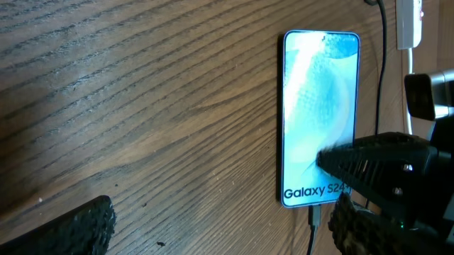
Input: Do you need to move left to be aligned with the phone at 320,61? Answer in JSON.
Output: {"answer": false}
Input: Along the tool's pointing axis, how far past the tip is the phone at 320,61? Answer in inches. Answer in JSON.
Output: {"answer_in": 5}
